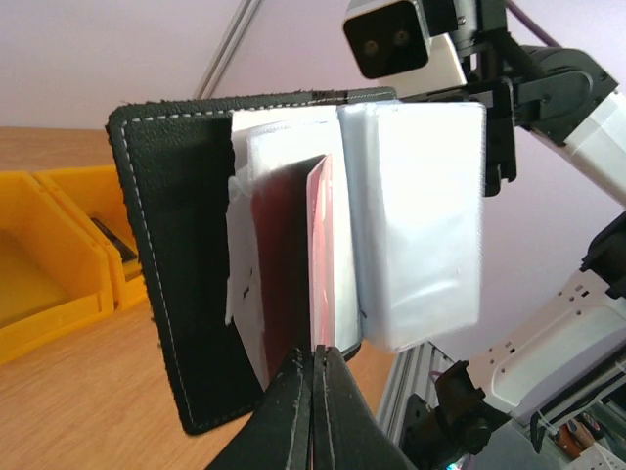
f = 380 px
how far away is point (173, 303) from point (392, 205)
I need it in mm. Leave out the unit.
87

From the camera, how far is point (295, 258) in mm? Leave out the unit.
123

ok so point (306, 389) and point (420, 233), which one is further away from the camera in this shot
point (420, 233)

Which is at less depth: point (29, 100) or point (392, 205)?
point (392, 205)

